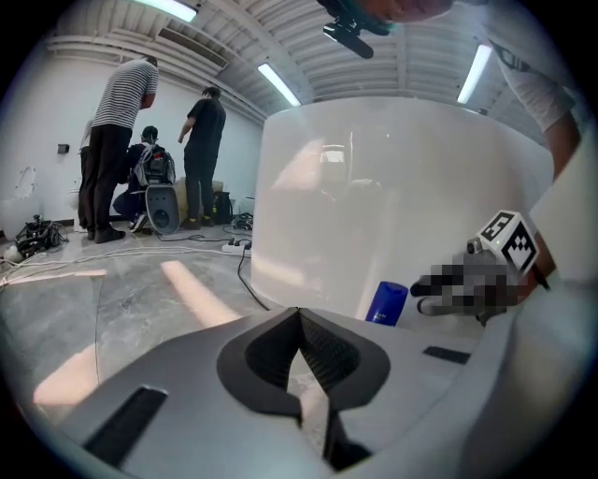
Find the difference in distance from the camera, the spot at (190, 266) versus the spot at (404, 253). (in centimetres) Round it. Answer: 29cm
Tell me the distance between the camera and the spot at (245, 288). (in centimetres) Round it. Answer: 45cm
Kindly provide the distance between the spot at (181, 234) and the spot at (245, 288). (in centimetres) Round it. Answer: 109cm
